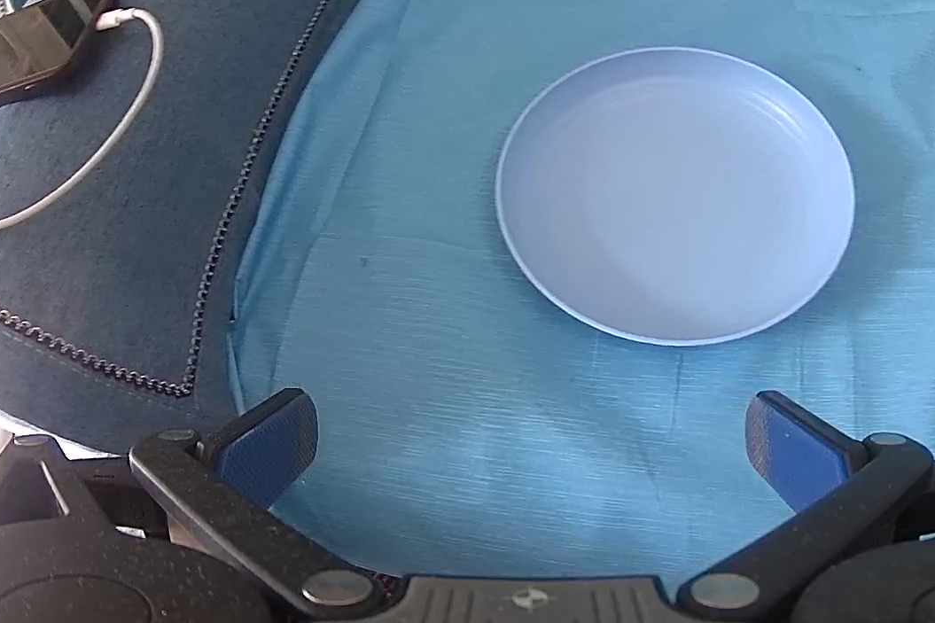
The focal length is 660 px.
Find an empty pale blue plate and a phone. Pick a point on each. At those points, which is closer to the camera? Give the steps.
Empty pale blue plate: at (674, 193), depth ≈ 35.7 cm
Phone: at (23, 49), depth ≈ 26.7 cm
Depths: 26.7 < 35.7
Closer: phone
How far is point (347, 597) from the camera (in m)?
0.059
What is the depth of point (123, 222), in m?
0.269
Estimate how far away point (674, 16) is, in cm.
43.2
